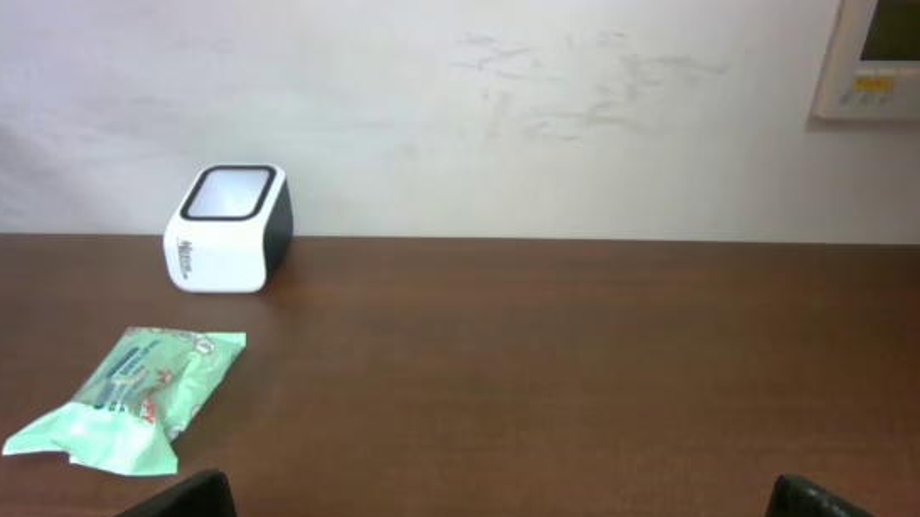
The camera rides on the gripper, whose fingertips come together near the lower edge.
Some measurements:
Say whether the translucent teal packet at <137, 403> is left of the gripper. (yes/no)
yes

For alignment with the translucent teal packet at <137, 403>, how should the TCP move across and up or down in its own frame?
left: 20.8 centimetres / down: 11.2 centimetres

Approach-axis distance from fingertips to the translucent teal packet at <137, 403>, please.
18.6 centimetres

